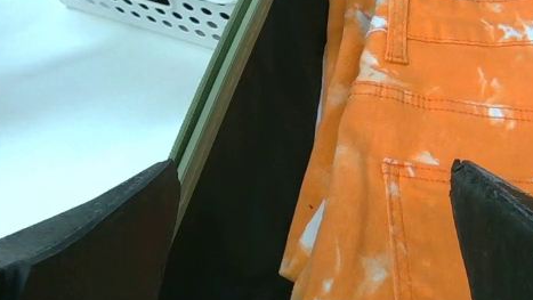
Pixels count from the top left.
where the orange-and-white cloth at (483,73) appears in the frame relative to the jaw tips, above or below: above
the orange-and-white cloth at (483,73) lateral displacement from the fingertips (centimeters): right: 10.4
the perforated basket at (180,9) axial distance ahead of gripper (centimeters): 18.8
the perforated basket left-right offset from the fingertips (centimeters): left: 9.3
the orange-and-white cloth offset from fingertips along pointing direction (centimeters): 13.2
